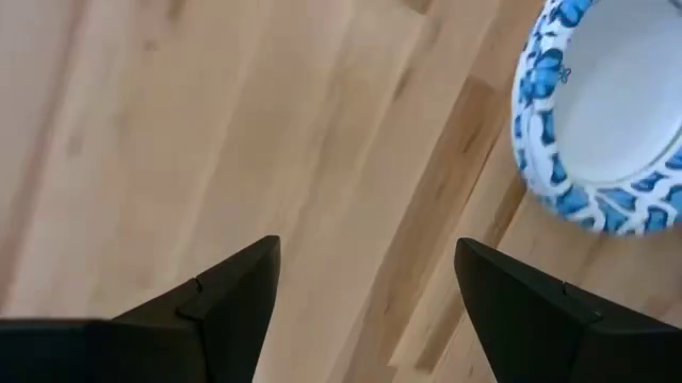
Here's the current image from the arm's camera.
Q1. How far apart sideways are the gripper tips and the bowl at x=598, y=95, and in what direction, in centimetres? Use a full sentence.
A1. Seen from the wrist camera, the bowl at x=598, y=95 is offset from the fingertips by 17.8 cm right.

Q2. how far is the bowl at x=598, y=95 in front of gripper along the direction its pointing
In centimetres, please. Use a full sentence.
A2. For the fingertips to be even with the bowl at x=598, y=95, the arm must advance 16.7 cm.

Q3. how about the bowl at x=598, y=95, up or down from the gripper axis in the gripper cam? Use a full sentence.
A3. For pointing at the bowl at x=598, y=95, the required shift in the wrist image is up.

